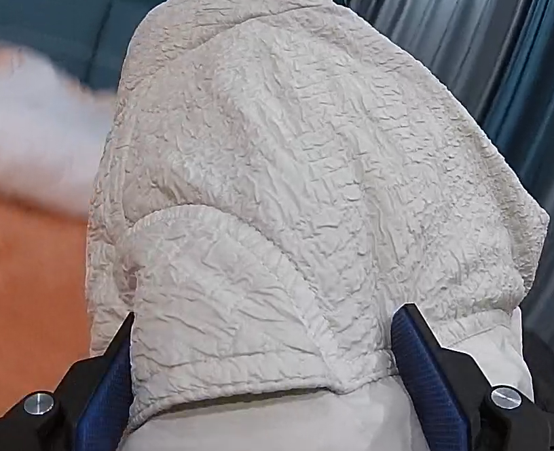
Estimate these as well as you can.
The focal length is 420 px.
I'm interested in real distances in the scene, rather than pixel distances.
The segment joining pixel (392, 326) and pixel (164, 300) has a length of 0.062 m.
The distance from the camera to pixel (499, 421) comes out to 0.068 m.
Pixel (89, 379) lies at roughly 0.080 m from the camera.
In camera coordinates, pixel (164, 300) has a depth of 0.103 m.
Comparing how far pixel (392, 326) and pixel (9, 92) are from the camera, the nearer is pixel (392, 326).
In this image, the depth of pixel (190, 329) is roughly 0.098 m.
Pixel (24, 10) lies at roughly 1.368 m from the camera.
As the crow flies, pixel (89, 379) to pixel (9, 92) is 1.410 m.
